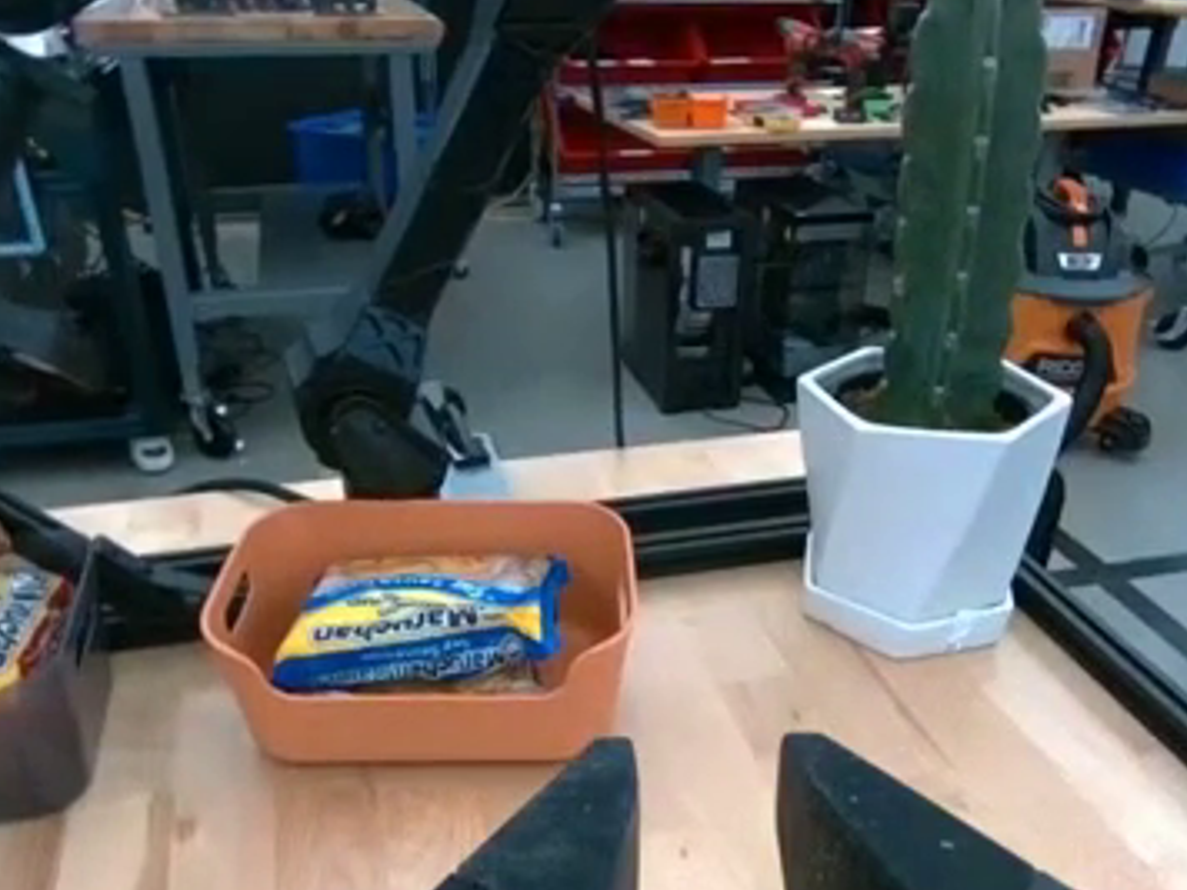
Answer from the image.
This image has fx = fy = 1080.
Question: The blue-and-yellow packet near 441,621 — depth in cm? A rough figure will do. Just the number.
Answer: 50

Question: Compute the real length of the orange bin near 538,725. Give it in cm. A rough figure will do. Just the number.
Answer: 22

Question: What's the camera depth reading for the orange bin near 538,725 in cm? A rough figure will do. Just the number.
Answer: 50

